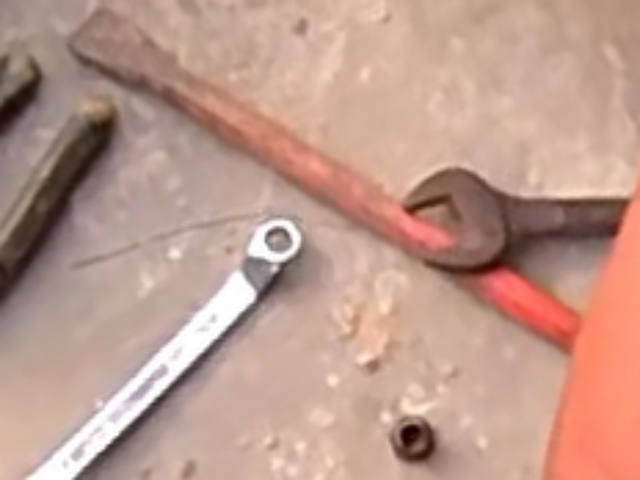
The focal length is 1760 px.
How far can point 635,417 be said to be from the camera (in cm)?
25.3

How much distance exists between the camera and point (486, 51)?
0.605 m

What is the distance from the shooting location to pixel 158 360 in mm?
578

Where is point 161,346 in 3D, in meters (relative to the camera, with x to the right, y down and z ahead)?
(-0.052, 0.034, 0.580)

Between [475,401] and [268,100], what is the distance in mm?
126

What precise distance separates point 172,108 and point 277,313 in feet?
0.270

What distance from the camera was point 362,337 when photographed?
1.898 feet

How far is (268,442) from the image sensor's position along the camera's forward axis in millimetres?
577

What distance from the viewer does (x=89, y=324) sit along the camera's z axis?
22.97 inches

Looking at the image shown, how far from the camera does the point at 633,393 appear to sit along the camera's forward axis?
254 millimetres

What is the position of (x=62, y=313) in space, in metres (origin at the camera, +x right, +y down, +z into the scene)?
(-0.085, 0.024, 0.586)

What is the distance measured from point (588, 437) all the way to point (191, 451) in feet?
1.079

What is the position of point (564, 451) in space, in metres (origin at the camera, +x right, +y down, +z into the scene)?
(0.037, 0.032, 0.266)

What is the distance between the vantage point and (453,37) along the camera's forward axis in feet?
1.993

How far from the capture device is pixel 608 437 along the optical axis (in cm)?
25.7

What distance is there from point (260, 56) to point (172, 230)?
0.234ft

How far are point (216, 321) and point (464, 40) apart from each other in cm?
13.0

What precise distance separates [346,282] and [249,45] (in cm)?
9.5
